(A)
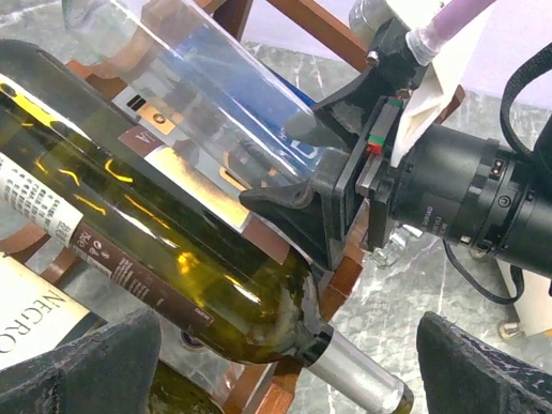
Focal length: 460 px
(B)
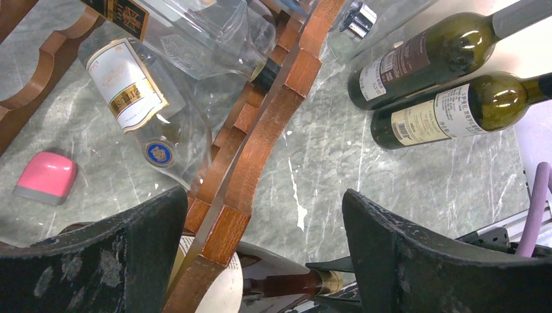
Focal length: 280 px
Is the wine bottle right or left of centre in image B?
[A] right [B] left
[A]
